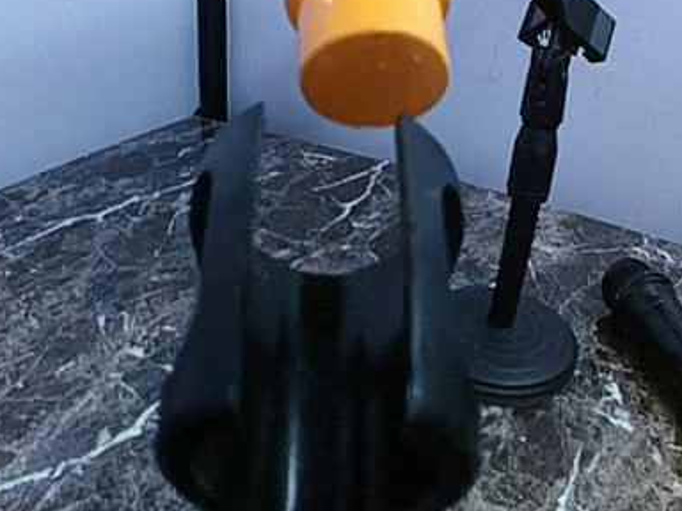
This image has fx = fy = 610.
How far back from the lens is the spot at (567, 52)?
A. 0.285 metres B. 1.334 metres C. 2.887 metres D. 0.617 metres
A
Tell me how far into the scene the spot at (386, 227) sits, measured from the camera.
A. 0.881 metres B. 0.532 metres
B
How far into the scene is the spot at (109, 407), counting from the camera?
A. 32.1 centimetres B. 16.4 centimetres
A
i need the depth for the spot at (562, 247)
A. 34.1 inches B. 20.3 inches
B
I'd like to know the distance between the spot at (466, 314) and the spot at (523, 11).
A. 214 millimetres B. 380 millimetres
B
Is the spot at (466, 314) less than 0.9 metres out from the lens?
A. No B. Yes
B
